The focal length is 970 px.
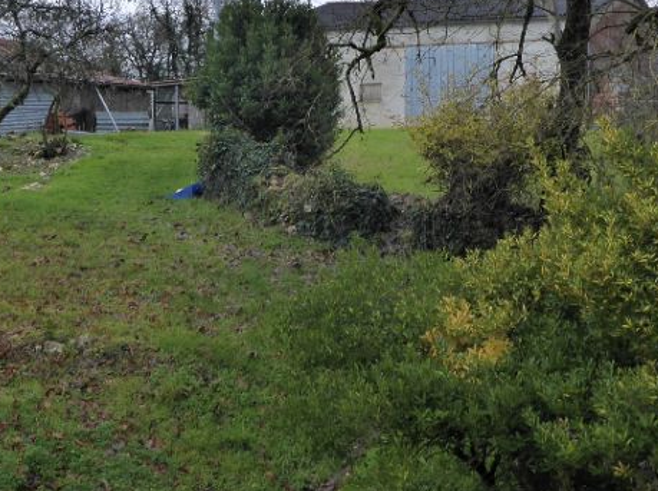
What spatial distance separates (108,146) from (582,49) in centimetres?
1563

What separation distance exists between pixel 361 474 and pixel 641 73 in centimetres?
432

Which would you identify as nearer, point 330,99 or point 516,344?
point 516,344

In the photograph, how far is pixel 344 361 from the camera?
4186mm

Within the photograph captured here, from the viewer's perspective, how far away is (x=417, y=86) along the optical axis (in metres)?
11.1

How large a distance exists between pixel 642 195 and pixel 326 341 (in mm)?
1380

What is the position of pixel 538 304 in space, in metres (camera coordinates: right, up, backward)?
(0.76, -0.21, -3.79)

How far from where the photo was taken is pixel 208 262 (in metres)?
11.6

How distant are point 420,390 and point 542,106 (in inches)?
263

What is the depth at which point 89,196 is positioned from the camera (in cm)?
1527

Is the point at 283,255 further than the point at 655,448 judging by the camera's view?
Yes

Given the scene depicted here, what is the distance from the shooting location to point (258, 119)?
52.0 feet

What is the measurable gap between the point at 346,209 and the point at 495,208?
199 cm

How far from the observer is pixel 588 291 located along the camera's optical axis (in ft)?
11.5

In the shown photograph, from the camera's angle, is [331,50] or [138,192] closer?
[331,50]

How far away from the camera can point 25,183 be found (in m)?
17.0

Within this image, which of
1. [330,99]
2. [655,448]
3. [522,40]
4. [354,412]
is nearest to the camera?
[655,448]

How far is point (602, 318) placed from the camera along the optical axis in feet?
11.6

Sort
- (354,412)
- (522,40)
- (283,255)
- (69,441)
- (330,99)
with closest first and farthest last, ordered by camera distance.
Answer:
(354,412) < (69,441) < (522,40) < (283,255) < (330,99)

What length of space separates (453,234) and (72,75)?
7615 millimetres

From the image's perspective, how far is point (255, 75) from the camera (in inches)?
621

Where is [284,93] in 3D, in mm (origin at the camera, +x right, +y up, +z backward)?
(-716, 2453, -15561)

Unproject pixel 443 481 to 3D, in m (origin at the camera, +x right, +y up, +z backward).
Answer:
(0.42, -0.90, -3.98)
